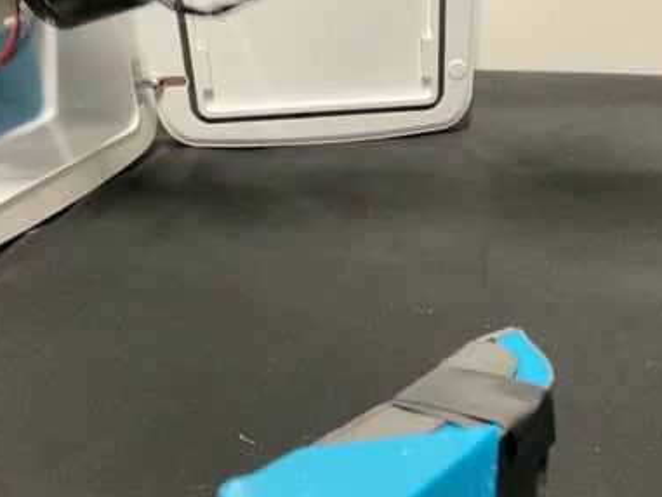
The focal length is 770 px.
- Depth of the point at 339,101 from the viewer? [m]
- 0.659 m
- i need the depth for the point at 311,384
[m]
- 0.361 m
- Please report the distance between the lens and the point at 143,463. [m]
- 0.322 m
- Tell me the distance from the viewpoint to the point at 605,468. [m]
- 0.298 m
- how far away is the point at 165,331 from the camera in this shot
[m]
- 0.412 m
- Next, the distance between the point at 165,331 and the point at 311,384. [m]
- 0.094 m
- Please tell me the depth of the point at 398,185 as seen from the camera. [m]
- 0.576 m
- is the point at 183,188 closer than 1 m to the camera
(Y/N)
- Y
